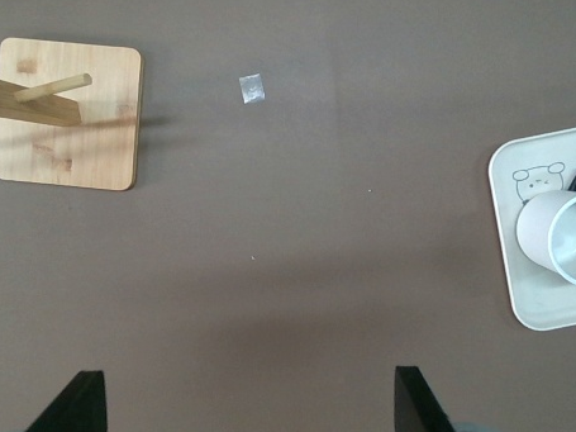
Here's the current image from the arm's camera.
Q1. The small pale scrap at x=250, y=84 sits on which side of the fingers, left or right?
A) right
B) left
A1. B

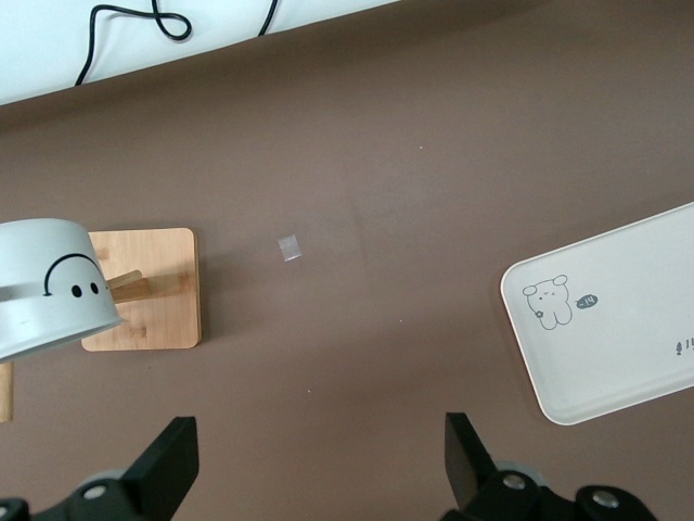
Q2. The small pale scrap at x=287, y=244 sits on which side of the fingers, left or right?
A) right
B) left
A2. B

